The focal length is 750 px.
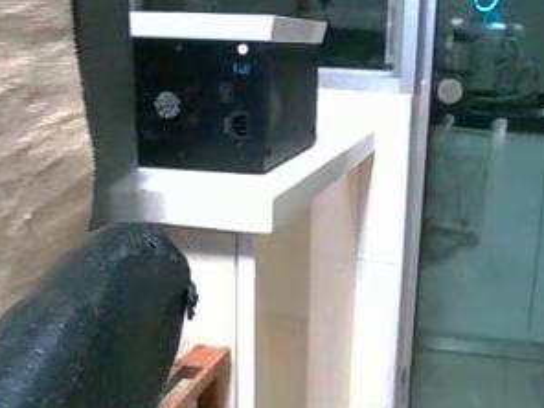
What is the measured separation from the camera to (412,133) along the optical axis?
3.518 feet

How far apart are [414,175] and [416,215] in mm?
67

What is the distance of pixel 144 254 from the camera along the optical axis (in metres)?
0.092

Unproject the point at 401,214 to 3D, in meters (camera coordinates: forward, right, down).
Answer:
(1.077, 0.190, 0.016)

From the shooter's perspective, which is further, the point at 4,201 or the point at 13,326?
the point at 4,201

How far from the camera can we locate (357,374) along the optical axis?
1.159m

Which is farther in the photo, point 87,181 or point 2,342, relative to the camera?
point 87,181

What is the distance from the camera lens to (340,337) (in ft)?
3.511

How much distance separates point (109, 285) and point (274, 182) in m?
0.652

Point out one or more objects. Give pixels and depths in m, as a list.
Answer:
- white ledge [252,190]: 0.706 m
- small black box [226,103]: 0.742 m

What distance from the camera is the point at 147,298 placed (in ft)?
0.291

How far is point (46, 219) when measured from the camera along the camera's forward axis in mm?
455

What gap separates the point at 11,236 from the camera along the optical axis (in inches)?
16.77

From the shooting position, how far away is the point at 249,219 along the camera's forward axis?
69.0 cm

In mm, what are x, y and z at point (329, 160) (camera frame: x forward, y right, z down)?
(865, 68, -49)

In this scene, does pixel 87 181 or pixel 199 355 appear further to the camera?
pixel 199 355

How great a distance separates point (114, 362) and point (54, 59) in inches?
15.86

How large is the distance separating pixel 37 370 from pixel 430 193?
114.2cm
